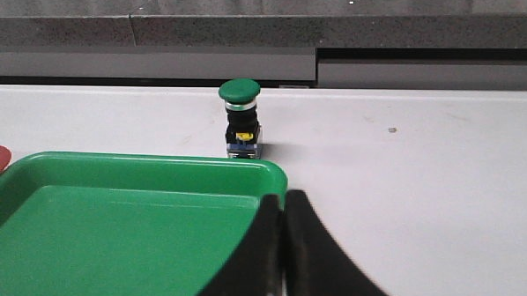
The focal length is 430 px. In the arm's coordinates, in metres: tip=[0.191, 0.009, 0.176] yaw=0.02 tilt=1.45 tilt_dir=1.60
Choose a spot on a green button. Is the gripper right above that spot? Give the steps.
Green button: at (238, 91)
Spot straight below the gripper: below the picture
Offset right in the picture ≈ -0.046 m
Offset up in the picture ≈ 0.264 m
Picture right, in the arm's axes = (cos(yaw), sin(yaw)) = (cos(0.02), sin(0.02)) = (1.000, 0.020)
Picture up, in the arm's axes = (-sin(yaw), cos(yaw)) = (-0.020, 1.000)
Move = offset right * picture right + offset up * picture up = -0.046 * (1.000, 0.020) + 0.264 * (-0.020, 1.000) = (-0.051, 0.263) m
Target = tip + move = (0.191, 0.009) + (-0.051, 0.263) = (0.140, 0.272) m
Distance to move = sqrt((-0.051)^2 + 0.263^2) = 0.268 m
Lined up (within 0.02 m)? 0.268 >= 0.02, so no
